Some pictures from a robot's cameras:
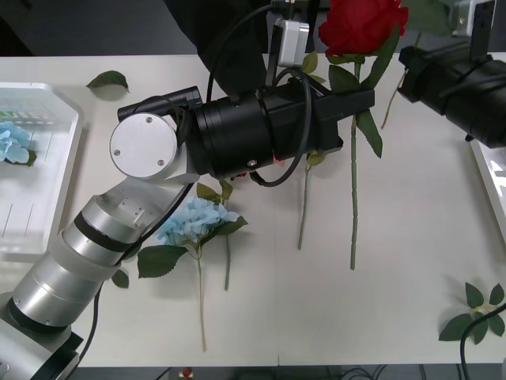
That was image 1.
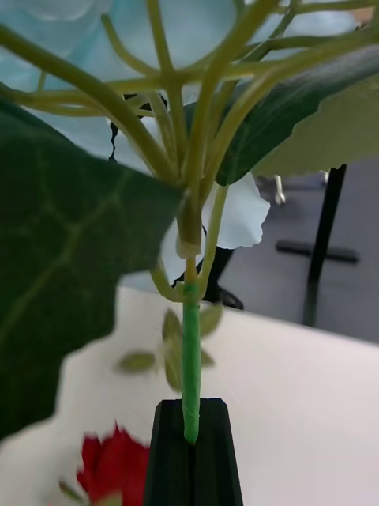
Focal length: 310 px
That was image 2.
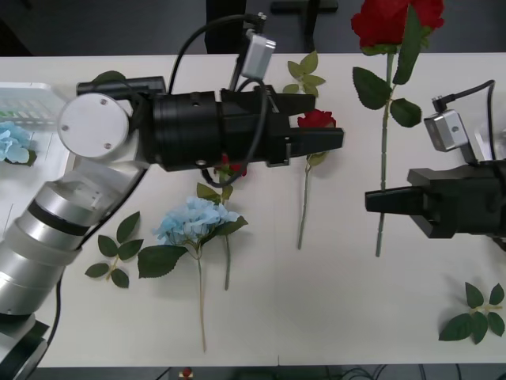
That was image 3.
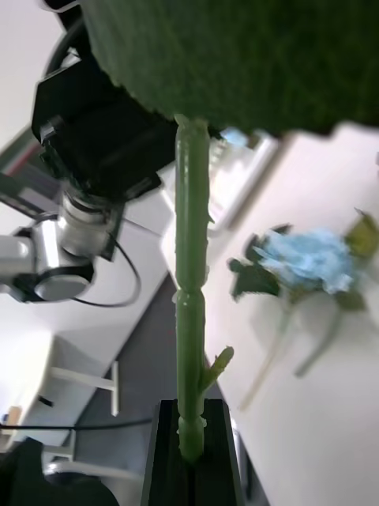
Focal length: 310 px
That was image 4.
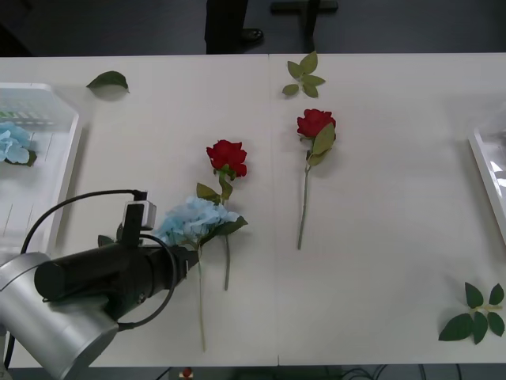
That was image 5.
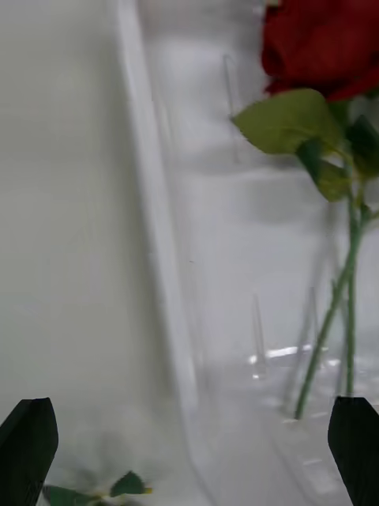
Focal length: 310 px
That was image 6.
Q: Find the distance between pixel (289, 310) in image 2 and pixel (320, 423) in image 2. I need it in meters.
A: 1.022m
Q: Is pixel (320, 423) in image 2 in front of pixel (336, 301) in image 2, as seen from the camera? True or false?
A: True
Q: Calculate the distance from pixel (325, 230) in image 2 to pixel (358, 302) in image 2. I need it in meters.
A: 0.377m
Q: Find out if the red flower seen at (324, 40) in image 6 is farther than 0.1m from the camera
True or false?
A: True
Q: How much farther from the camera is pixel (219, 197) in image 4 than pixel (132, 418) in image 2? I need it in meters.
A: 0.452m
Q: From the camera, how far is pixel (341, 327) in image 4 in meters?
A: 0.383m
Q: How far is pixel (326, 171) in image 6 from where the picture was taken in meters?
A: 0.196m
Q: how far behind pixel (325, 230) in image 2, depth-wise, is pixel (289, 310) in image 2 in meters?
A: 0.177m
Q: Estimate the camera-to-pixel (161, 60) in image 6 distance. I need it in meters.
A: 0.213m
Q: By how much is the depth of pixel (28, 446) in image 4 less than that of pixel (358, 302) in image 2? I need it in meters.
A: 0.918m
